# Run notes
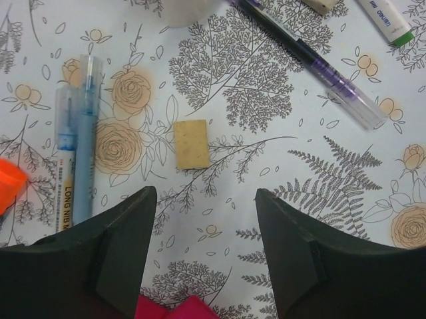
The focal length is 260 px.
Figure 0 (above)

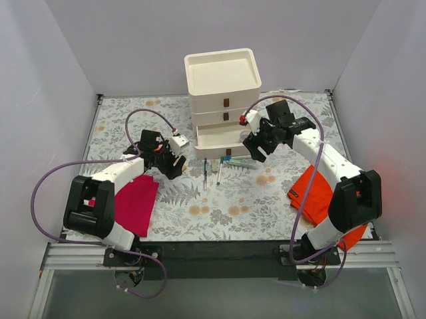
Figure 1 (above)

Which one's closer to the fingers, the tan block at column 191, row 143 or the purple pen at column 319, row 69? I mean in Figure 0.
The tan block
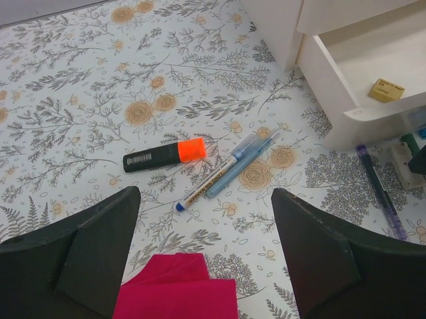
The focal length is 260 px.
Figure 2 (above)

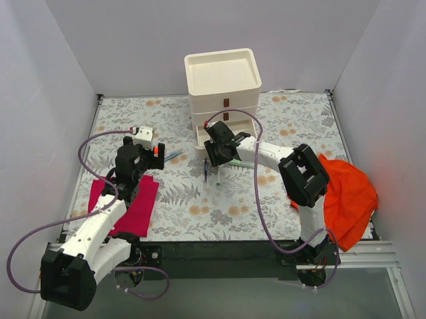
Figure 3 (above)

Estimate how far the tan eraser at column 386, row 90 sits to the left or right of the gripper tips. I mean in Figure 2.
Right: 8.6 inches
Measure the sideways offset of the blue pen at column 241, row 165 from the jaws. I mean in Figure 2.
Right: 1.6 inches
